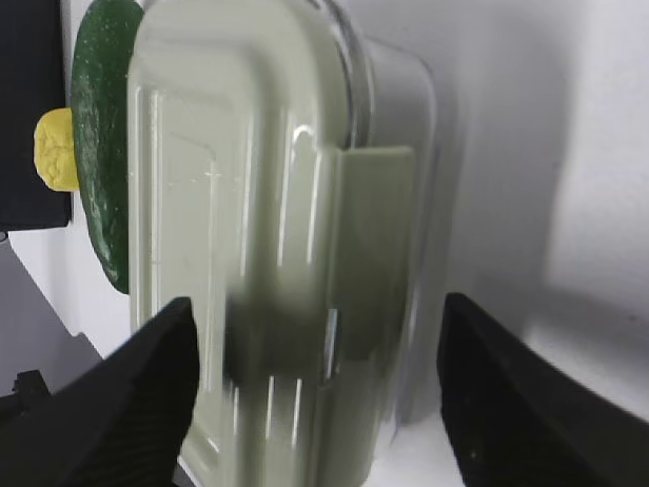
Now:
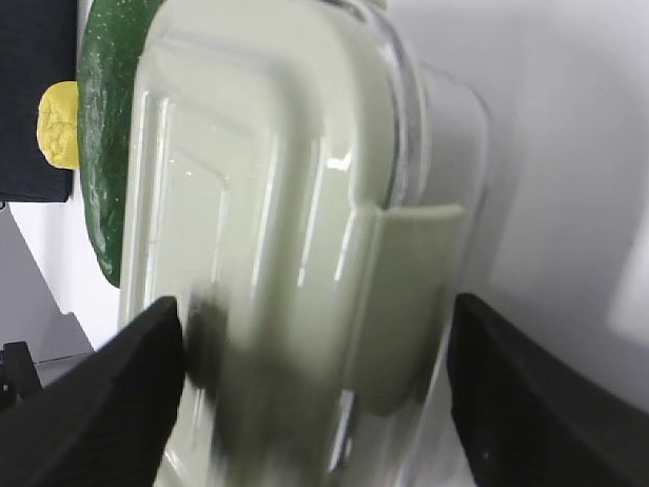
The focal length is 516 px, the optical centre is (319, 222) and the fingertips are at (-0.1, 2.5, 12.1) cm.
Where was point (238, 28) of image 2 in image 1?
[214, 20]
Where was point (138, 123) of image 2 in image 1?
[133, 117]
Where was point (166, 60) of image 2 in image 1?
[153, 58]
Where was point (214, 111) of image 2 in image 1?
[199, 91]
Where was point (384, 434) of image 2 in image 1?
[366, 371]
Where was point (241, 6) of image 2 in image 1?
[215, 2]
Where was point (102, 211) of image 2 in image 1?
[104, 221]
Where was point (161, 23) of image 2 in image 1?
[146, 29]
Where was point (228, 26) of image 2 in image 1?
[205, 19]
